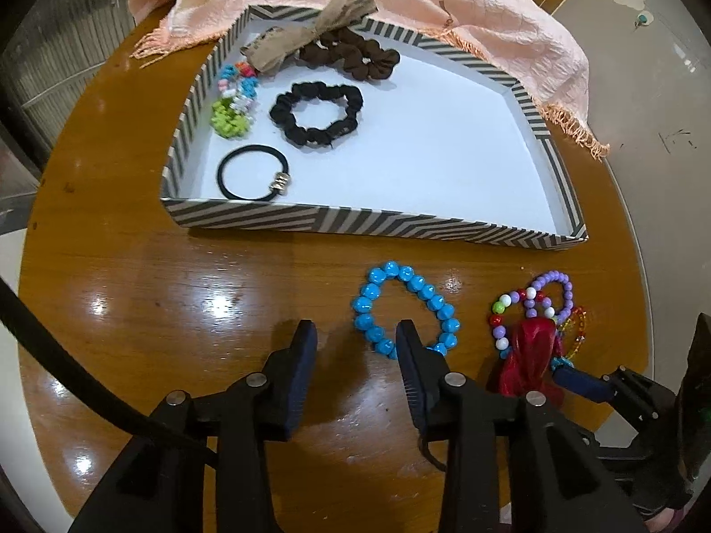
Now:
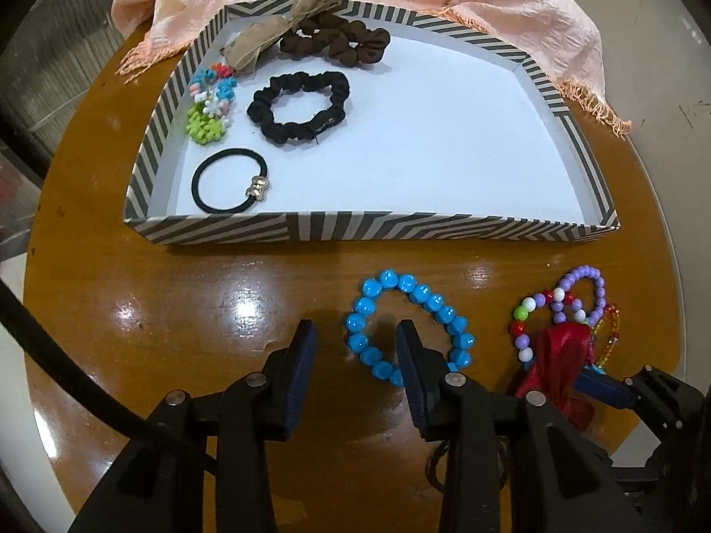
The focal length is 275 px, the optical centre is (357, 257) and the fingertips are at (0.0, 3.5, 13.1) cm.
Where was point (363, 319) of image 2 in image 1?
[370, 302]
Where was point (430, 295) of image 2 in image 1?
[424, 285]
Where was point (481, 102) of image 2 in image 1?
[473, 123]
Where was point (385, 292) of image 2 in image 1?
[387, 280]
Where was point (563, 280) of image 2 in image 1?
[535, 281]
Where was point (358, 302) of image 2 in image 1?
[365, 287]
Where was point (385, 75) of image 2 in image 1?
[391, 91]
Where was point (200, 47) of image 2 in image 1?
[226, 44]
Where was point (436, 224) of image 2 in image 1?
[434, 225]
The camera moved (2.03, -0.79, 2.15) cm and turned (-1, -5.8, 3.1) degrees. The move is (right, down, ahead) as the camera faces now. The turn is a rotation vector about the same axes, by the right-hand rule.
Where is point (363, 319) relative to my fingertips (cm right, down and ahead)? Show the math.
Same point in image 1: (370, 302)
Lens distortion: small
Without the rotation = (370, 302) rotated by (1, 5.8, -3.1) degrees = (400, 296)
Shift in x = 400 - 363 = 37 px
Pixels from centre = 400 - 357 = 43 px
Depth = (focal length × move right - pixels from centre × move ahead) / shift = (275 × 2.03 - 43 × 2.15) / 37 = (558.25 - 92.45) / 37 = 465.8 / 37 = 12.6 cm
Right of the camera = (x - centre x) × depth / focal length = (363 - 357) × 12.6 / 275 = 0.3 cm
Down from the camera = (y - centre y) × depth / focal length = (319 - 257) × 12.6 / 275 = 2.8 cm
Offset = (right, down, depth) - fingertips = (0.3, 2.8, 12.6) - (0.0, 3.5, 13.1) = (0.3, -0.7, -0.5) cm
If I closed now, would that point be between the fingertips? yes
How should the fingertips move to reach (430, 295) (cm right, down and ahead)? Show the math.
Same point in image 1: (424, 285)
Lens distortion: small
Without the rotation = (424, 285) rotated by (1, 5.8, -3.1) degrees = (456, 276)
Shift in x = 456 - 430 = 26 px
Pixels from centre = 456 - 357 = 99 px
Depth = (focal length × move right - pixels from centre × move ahead) / shift = (275 × 2.03 - 99 × 2.15) / 26 = (558.25 - 212.85) / 26 = 345.4 / 26 = 13.3 cm
Right of the camera = (x - centre x) × depth / focal length = (430 - 357) × 13.3 / 275 = 3.5 cm
Down from the camera = (y - centre y) × depth / focal length = (295 - 257) × 13.3 / 275 = 1.8 cm
Offset = (right, down, depth) - fingertips = (3.5, 1.8, 13.3) - (0.0, 3.5, 13.1) = (3.5, -1.7, 0.2) cm
If I closed now, would that point be between the fingertips? maybe
